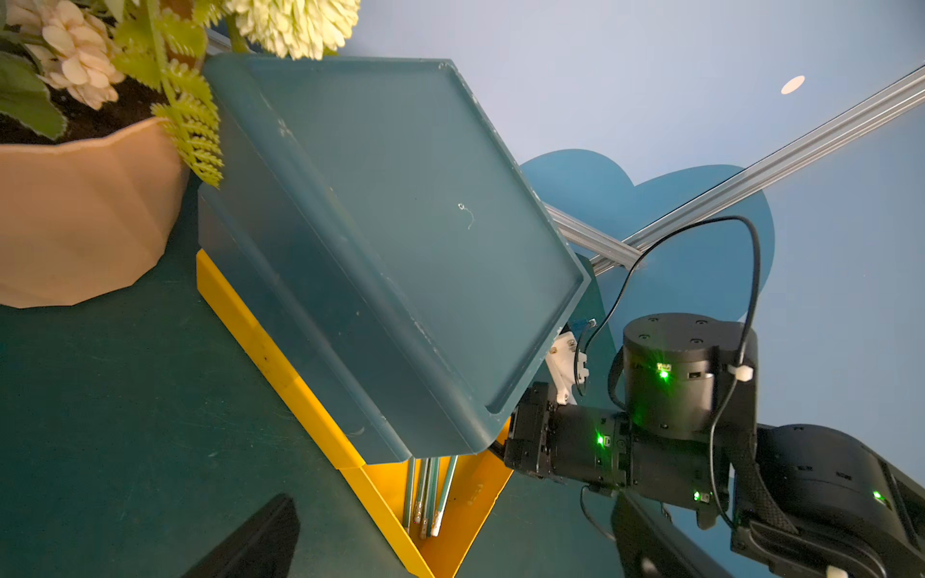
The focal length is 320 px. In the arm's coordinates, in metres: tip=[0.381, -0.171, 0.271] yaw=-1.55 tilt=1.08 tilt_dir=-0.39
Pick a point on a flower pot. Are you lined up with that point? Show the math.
Flower pot: pixel (91, 195)
Spot straight below the gripper: (283, 472)
Error right in the image ≈ -0.139 m
Error up in the image ≈ 0.115 m
Image right, in the arm's axes = (cos(yaw), sin(yaw)) = (cos(-1.55), sin(-1.55)) = (0.021, -1.000)
Image up, in the arm's axes = (-sin(yaw), cos(yaw)) = (1.000, 0.021)
Move = error right × image right + error up × image up = -0.139 × (0.021, -1.000) + 0.115 × (1.000, 0.021) = (0.112, 0.141) m
New position = tip + move = (0.381, -0.171) + (0.112, 0.141) = (0.493, -0.030) m
Distance to move = √(0.112² + 0.141²) = 0.180 m
Lined up (within 0.02 m)? 0.180 ≥ 0.02, so no
